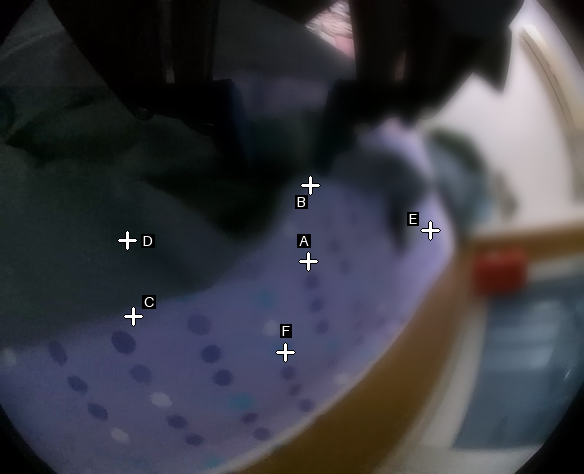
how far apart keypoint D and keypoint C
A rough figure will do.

Somewhere around 35 millimeters.

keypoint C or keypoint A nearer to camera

Going with keypoint C.

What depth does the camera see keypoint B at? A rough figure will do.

158 millimeters or so.

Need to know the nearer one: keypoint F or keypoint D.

That's keypoint D.

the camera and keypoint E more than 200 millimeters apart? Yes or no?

Yes.

